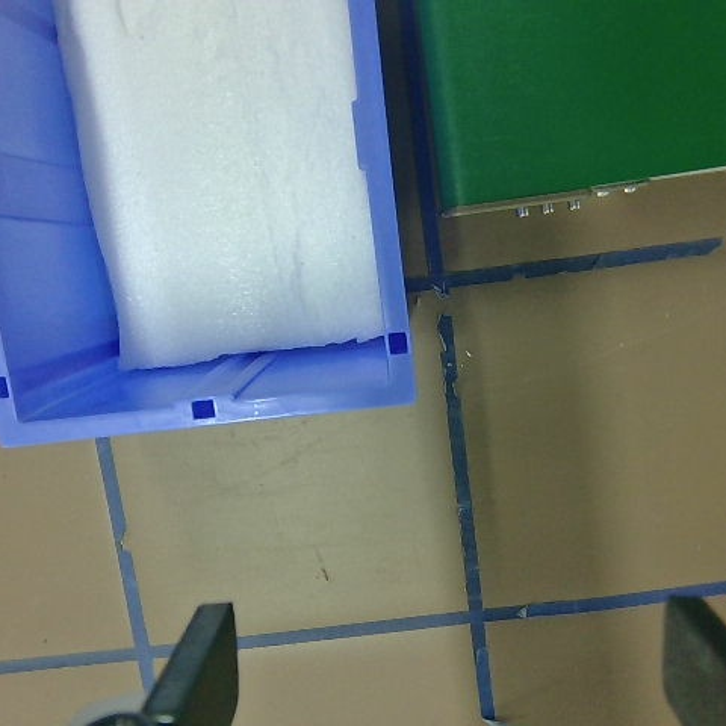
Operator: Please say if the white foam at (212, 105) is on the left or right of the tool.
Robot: To grasp the white foam at (212, 105), the jaws have to slide left.
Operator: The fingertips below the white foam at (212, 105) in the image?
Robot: Yes.
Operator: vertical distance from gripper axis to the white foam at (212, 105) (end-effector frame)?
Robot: In the tool frame, the up-or-down offset from the tool line to the white foam at (212, 105) is 17.6 centimeters up.
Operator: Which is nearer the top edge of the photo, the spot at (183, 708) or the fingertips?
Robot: The fingertips are nearer the top of the photo than the spot at (183, 708).
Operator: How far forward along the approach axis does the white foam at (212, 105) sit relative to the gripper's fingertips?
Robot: In the pointing direction, the distance still to close between the jaws and the white foam at (212, 105) is 25.3 centimeters.
